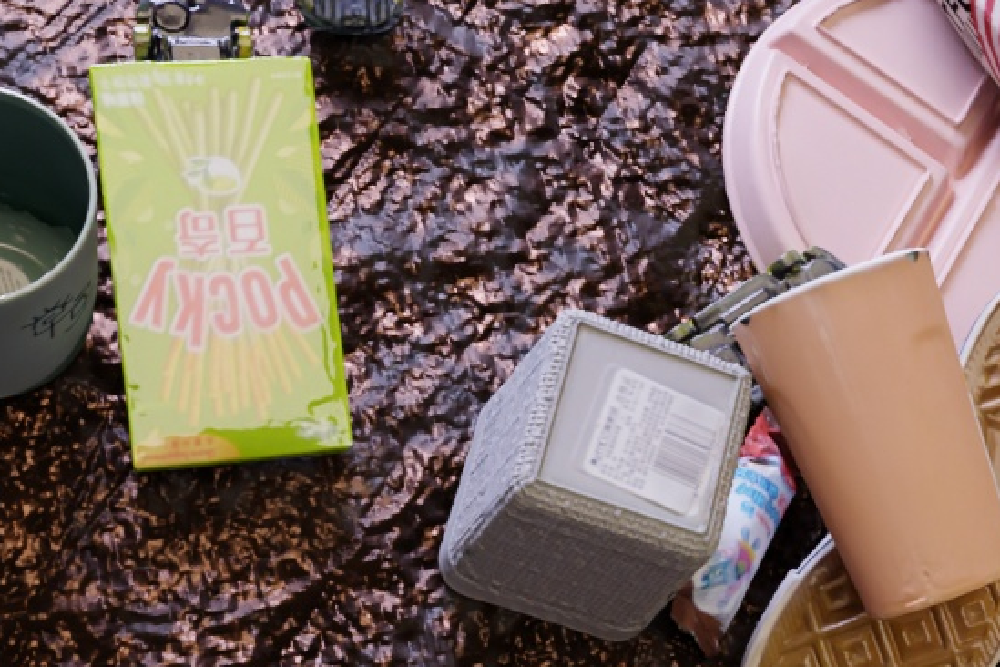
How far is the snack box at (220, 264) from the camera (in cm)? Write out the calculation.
Opposite edges: (199, 61), (244, 461)
True span ≈ 15.7 cm
Span in the image = sqrt((244 - 199)^2 + (461 - 61)^2) = 403 px
Focal length ≈ 1670 px
Depth = focal length * true span / span in the image = 1670 * 15.7 / 403 = 65.1 cm
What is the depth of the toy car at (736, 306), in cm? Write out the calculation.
Opposite edges: (820, 247), (726, 361)
True span ≈ 6.4 cm
Span in the image = sqrt((820 - 726)^2 + (361 - 247)^2) = 148 px
Depth = focal length * true span / span in the image = 1670 * 6.4 / 148 = 72.2 cm
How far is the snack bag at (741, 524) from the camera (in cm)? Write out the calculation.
Opposite edges: (776, 426), (686, 632)
True span ≈ 9.3 cm
Span in the image = sqrt((776 - 686)^2 + (632 - 426)^2) = 225 px
Depth = focal length * true span / span in the image = 1670 * 9.3 / 225 = 69.0 cm
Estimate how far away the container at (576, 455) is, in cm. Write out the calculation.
Opposite edges: (645, 330), (553, 622)
True span ≈ 11.7 cm
Span in the image = sqrt((645 - 553)^2 + (622 - 330)^2) = 306 px
Depth = focal length * true span / span in the image = 1670 * 11.7 / 306 = 63.9 cm
